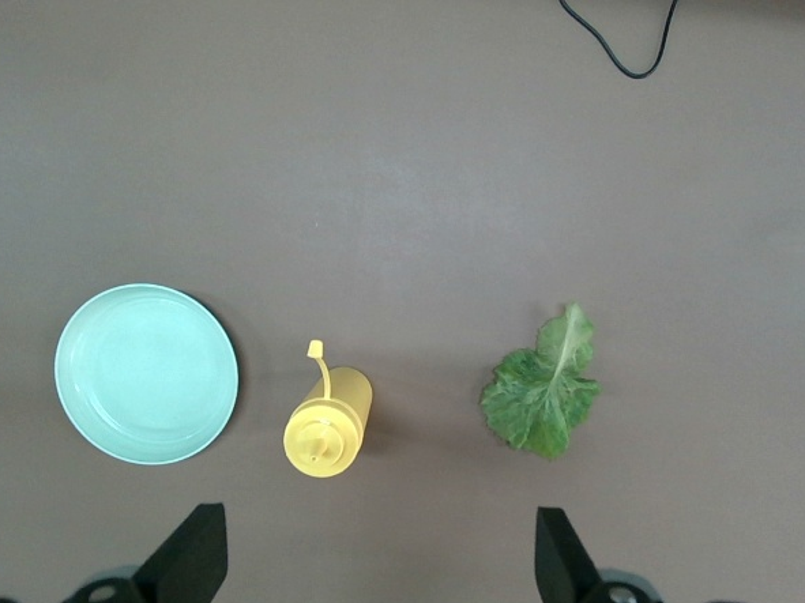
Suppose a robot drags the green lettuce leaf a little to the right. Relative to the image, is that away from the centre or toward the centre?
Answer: away from the centre
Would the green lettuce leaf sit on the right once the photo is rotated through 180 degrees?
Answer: no
